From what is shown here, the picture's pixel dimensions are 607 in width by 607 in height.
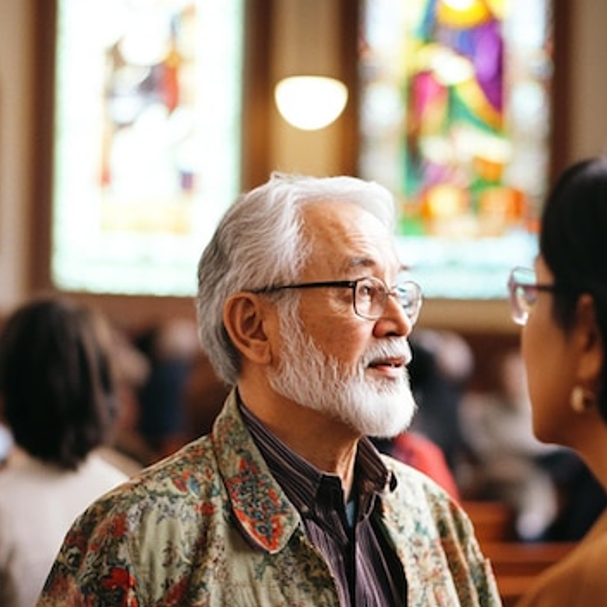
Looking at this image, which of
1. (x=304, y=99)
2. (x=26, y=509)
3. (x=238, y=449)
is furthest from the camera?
(x=304, y=99)

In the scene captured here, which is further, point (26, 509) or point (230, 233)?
point (26, 509)

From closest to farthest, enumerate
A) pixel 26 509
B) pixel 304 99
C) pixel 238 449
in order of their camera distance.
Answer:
pixel 238 449
pixel 26 509
pixel 304 99

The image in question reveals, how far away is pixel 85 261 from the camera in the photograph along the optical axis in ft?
32.8

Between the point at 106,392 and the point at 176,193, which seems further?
the point at 176,193

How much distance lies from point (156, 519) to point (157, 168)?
8629 millimetres

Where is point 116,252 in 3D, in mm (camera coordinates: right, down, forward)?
(-1219, -330, 10064)

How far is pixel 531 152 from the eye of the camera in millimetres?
10610

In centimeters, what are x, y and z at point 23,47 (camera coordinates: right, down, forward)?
(-177, -162, 988)

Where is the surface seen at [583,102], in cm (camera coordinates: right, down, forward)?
(192, -138, 1052)

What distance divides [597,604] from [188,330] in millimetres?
8162

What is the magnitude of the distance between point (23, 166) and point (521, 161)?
11.1ft

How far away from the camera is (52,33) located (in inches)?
391

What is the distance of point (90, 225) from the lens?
10.1m

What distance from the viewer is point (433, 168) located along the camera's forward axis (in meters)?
10.6

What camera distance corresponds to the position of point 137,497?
1.76 m

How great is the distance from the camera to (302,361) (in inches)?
76.1

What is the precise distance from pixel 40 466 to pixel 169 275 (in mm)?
7449

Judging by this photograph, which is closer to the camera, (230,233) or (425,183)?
(230,233)

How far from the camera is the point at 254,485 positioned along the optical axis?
1.82 metres

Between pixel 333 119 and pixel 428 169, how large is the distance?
92cm

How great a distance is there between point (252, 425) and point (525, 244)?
8722 mm

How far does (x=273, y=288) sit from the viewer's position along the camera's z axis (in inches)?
77.5
